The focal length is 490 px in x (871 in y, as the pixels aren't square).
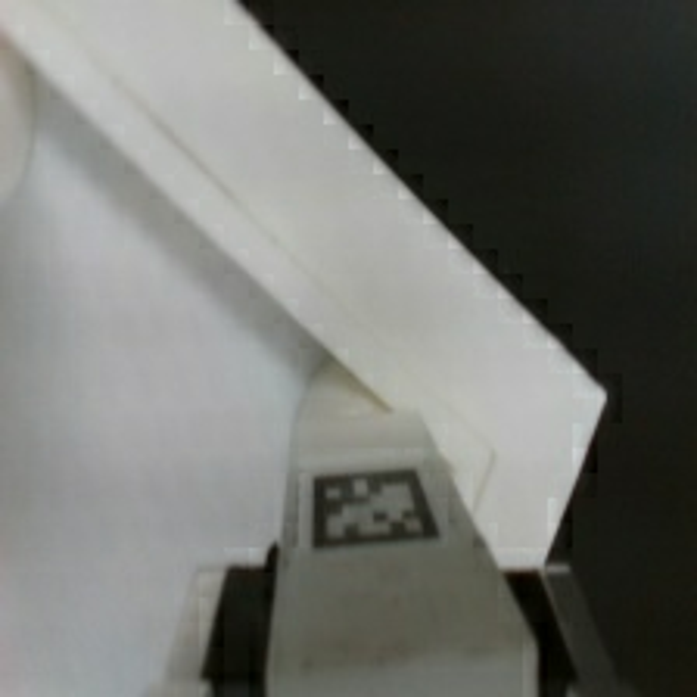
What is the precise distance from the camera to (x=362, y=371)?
0.385 ft

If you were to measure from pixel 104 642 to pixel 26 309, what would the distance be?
0.062 meters

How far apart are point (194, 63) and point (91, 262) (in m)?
0.053

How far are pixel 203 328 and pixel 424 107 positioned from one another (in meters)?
0.071

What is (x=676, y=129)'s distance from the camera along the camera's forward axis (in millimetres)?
139

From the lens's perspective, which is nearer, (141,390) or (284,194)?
(284,194)

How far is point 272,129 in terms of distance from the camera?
0.354 feet

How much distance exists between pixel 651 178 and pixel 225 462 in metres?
0.132

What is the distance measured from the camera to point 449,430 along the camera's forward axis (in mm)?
121

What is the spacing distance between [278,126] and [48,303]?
0.078 m

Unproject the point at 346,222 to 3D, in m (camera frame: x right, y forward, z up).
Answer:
(-0.002, 0.112, 0.015)

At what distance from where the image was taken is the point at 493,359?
4.65 inches

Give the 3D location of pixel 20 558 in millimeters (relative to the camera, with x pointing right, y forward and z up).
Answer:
(-101, 149, -37)

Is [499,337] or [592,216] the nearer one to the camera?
[499,337]

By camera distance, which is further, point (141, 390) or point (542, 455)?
point (141, 390)

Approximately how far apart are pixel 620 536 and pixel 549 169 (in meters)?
0.072

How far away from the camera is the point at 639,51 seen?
0.444ft

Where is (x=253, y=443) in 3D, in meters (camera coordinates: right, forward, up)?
(-0.030, 0.146, -0.017)

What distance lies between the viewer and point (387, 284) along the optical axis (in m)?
0.114

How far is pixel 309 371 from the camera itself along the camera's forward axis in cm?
14.3

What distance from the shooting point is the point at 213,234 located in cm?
11.1
